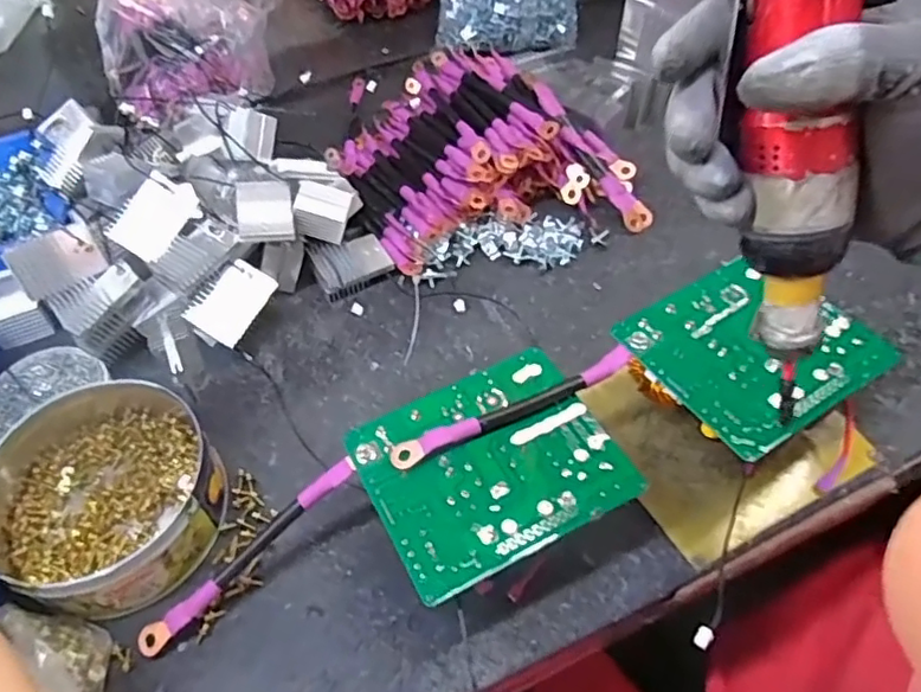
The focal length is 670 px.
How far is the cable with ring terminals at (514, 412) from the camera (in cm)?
43.1
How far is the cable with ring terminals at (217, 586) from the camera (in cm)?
41.8
